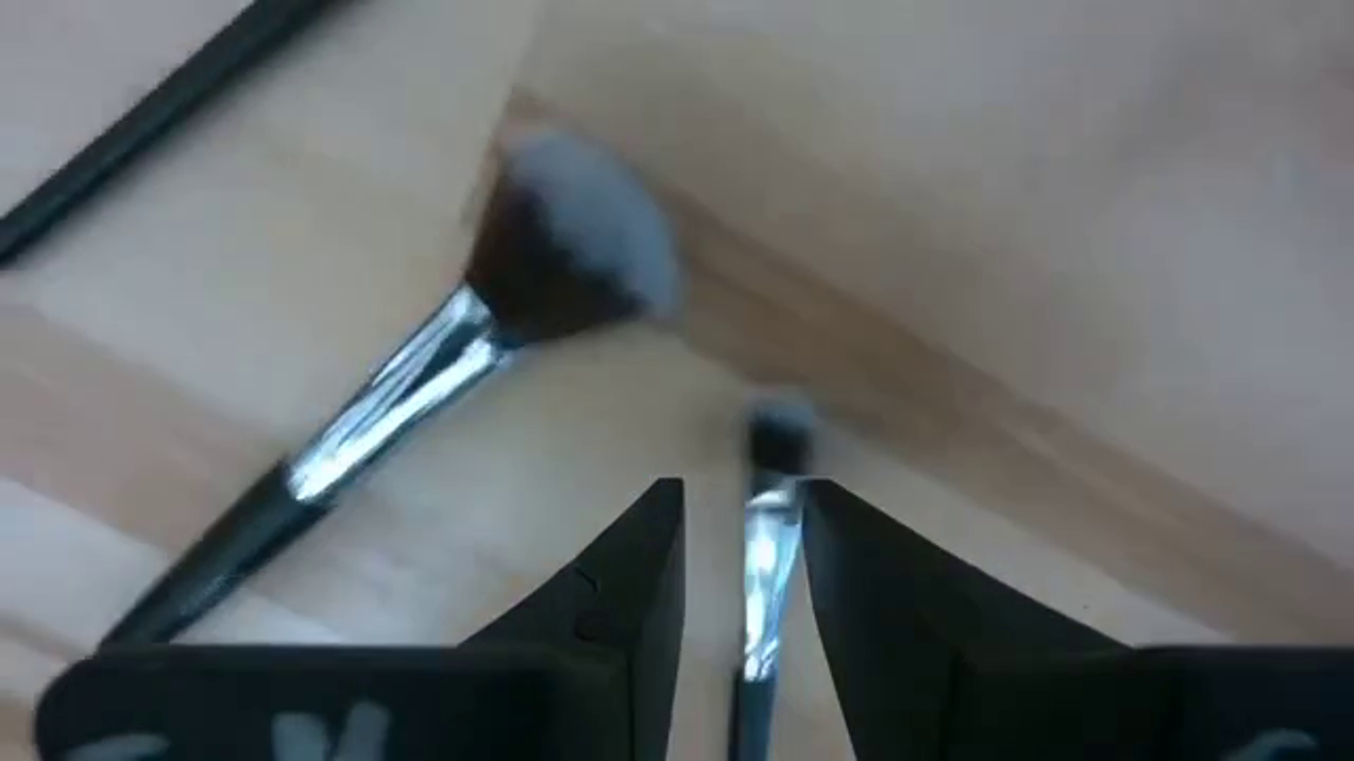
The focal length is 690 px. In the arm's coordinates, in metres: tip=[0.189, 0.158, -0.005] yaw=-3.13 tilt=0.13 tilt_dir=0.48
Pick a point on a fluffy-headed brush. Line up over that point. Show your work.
Fluffy-headed brush: pixel (555, 250)
Where the gripper would land: (748, 458)
Error right in the image ~ -0.032 m
Error up in the image ~ 0.037 m
Image right, in the arm's axes = (cos(yaw), sin(yaw)) = (cos(-3.13), sin(-3.13)) = (-1.000, -0.012)
Image up, in the arm's axes = (-sin(yaw), cos(yaw)) = (0.012, -1.000)
Move = error right * image right + error up * image up = -0.032 * (-1.000, -0.012) + 0.037 * (0.012, -1.000) = (0.032, -0.037) m
Target = tip + move = (0.189, 0.158) + (0.032, -0.037) = (0.221, 0.121) m
Distance to move = sqrt(0.032**2 + (-0.037)**2) = 0.049 m
Lined up before moving (within 0.02 m)? 0.049 >= 0.02, so no
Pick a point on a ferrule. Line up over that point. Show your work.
Ferrule: pixel (766, 537)
Where the gripper would land: (748, 458)
Error right in the image ~ 0.004 m
Error up in the image ~ -0.015 m
Image right, in the arm's axes = (cos(yaw), sin(yaw)) = (cos(-3.13), sin(-3.13)) = (-1.000, -0.012)
Image up, in the arm's axes = (-sin(yaw), cos(yaw)) = (0.012, -1.000)
Move = error right * image right + error up * image up = 0.004 * (-1.000, -0.012) + (-0.015) * (0.012, -1.000) = (-0.004, 0.015) m
Target = tip + move = (0.189, 0.158) + (-0.004, 0.015) = (0.185, 0.173) m
Distance to move = sqrt((-0.004)**2 + 0.015**2) = 0.016 m
Lined up before moving (within 0.02 m)? 0.016 < 0.02, so yes
